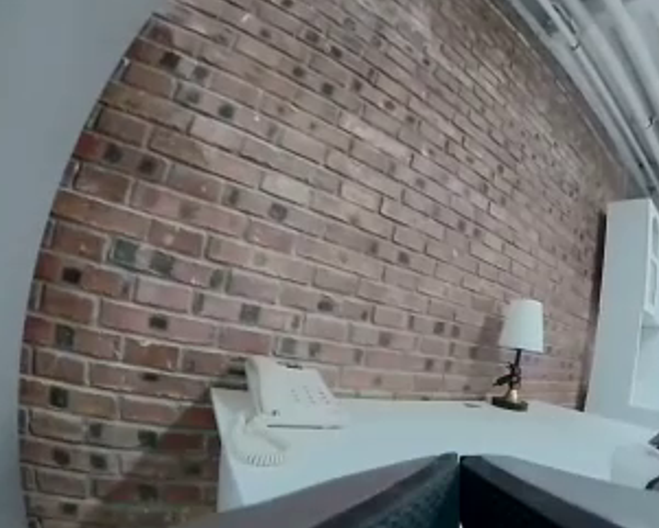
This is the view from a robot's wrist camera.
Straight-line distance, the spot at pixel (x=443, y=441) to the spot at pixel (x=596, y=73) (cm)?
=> My estimate is 194.7 cm.
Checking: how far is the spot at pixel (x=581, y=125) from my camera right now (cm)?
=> The depth is 143.3 cm.
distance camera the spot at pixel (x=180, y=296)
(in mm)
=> 698 mm, roughly.
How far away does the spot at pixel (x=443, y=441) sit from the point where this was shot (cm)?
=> The camera is 55.0 cm from the spot at pixel (x=443, y=441).
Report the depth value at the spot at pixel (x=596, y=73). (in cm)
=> It's about 125.8 cm away.
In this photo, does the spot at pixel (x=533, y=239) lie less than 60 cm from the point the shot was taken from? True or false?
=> false
